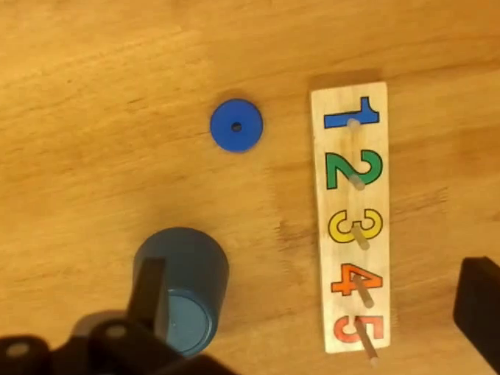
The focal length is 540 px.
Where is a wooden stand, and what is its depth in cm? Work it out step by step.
Pixel: (350, 200)
Opposite edges: (318, 221), (390, 219)
Span in the image = sqrt((390 - 318)^2 + (221 - 219)^2) = 72 px
Actual span ≈ 5.6 cm
Depth = focal length * actual span / span in the image = 540 * 5.6 / 72 = 42.0 cm
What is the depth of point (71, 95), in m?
0.39
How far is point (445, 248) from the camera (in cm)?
42.8
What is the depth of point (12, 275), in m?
0.44
